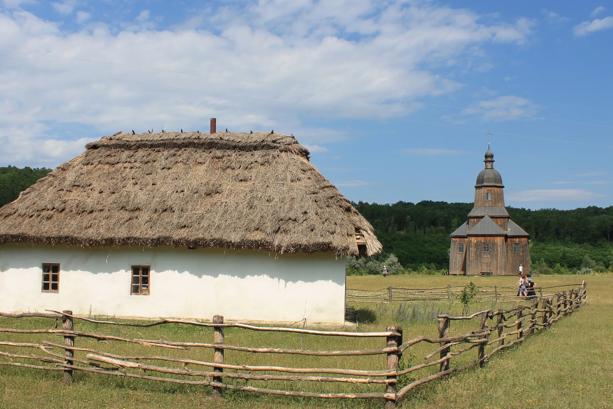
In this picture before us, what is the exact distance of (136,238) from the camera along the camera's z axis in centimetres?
1381

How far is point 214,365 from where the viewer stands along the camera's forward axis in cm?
686

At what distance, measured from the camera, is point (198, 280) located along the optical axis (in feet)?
46.1

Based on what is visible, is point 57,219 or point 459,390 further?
point 57,219

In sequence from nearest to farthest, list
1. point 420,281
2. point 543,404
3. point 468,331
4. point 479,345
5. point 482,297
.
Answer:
point 543,404, point 479,345, point 468,331, point 482,297, point 420,281

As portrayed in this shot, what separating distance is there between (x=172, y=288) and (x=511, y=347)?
8.28 meters

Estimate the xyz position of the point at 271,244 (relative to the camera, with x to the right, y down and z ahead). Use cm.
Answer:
(-86, 100, 1336)

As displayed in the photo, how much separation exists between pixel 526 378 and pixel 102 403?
608 centimetres

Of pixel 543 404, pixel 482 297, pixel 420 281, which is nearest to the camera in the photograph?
pixel 543 404

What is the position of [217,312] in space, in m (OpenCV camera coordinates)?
(-2.33, 2.81, 13.93)

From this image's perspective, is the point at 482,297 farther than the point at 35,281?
Yes

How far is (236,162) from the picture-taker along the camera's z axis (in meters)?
16.0

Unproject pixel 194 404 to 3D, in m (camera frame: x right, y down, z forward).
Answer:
(-1.39, 2.49, 6.63)

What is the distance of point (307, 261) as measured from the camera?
13779mm

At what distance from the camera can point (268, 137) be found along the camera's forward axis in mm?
16697

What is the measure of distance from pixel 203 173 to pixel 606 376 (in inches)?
438

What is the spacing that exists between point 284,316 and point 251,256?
1.75m

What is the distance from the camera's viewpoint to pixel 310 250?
13309mm

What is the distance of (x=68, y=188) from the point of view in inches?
608

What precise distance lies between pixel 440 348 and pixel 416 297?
1790 centimetres

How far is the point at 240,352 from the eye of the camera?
9.77 m

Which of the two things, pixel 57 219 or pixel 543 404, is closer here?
pixel 543 404

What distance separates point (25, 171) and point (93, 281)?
67.4 meters
